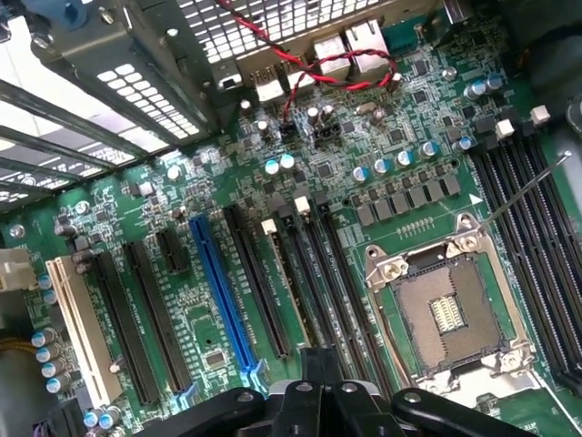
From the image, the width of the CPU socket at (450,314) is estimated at 0.078 meters.
